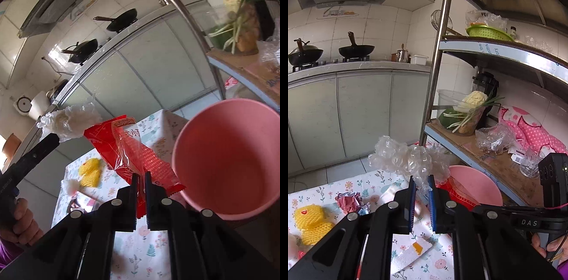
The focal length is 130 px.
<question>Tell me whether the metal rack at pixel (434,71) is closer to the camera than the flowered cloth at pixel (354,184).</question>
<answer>No</answer>
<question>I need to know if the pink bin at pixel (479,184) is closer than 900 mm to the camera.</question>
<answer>Yes</answer>
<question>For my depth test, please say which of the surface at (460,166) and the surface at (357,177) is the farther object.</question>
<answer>The surface at (460,166)</answer>
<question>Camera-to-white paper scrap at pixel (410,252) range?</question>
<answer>Roughly 172 mm</answer>
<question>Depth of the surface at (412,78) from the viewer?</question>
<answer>Roughly 961 mm</answer>
